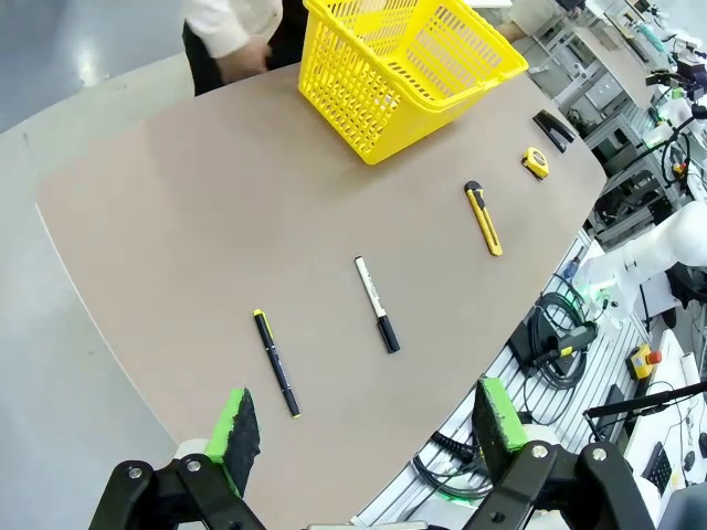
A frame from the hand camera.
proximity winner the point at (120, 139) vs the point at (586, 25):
The point at (120, 139).
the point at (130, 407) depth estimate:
1113 mm.
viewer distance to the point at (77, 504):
905 mm.
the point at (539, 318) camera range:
824 mm.
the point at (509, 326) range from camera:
612 mm.
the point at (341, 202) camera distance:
575 mm.
